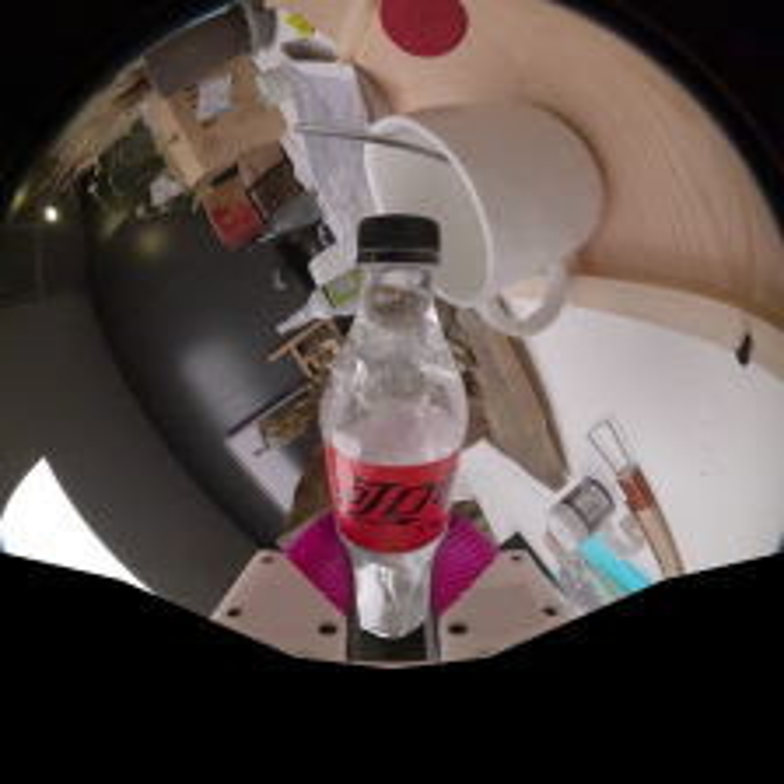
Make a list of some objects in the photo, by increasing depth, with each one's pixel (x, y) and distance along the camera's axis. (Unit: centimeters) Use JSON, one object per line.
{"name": "white mug", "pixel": [516, 190], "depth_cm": 7.3}
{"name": "white paper", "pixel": [509, 505], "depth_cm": 70.3}
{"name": "cardboard box", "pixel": [229, 208], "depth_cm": 141.7}
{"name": "cardboard box", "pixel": [274, 190], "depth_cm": 150.7}

